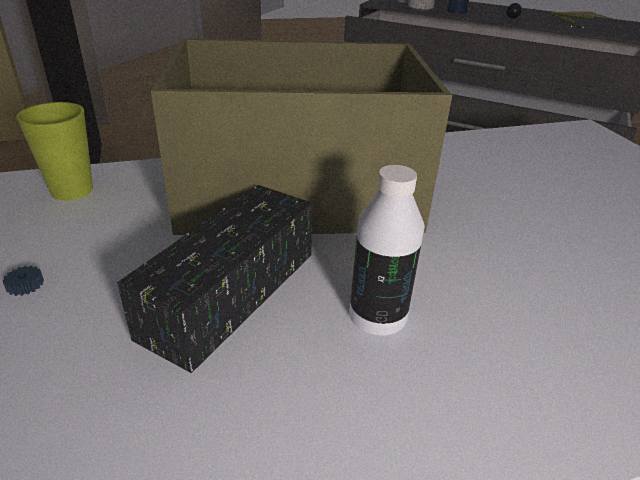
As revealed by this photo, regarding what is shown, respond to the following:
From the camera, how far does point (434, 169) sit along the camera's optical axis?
1.862 feet

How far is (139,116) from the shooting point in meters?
2.699

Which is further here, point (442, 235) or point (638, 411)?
point (442, 235)

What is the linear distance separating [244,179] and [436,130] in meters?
0.213

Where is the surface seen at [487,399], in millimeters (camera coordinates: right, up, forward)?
(138, -131, 419)

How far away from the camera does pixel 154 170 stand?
2.362ft

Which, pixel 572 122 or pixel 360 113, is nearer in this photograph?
pixel 360 113

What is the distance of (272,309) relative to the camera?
497 millimetres

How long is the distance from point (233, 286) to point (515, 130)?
655 millimetres

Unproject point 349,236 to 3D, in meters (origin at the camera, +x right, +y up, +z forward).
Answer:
(0.035, 0.004, 0.605)

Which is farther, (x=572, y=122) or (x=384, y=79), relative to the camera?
(x=572, y=122)

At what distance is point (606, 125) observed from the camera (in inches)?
50.68

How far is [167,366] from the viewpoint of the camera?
1.425 feet

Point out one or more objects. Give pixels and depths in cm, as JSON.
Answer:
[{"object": "gear", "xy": [23, 280], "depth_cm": 50.1}, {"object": "cup", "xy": [59, 147], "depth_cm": 59.9}]

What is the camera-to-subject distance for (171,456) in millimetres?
367

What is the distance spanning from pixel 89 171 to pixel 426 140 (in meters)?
0.422

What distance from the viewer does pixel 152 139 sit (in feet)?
8.110

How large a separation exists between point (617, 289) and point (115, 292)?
1.711 ft
